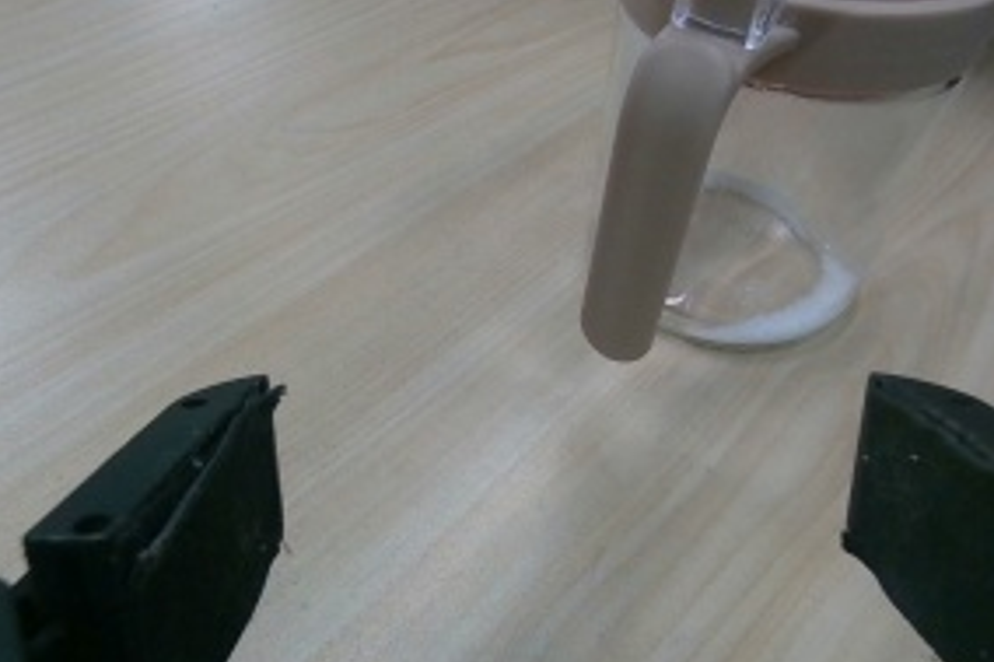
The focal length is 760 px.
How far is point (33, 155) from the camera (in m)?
0.252
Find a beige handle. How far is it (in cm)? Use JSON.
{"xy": [694, 68], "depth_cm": 13.0}
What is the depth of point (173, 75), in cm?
29.1
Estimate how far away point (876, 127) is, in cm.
15.9
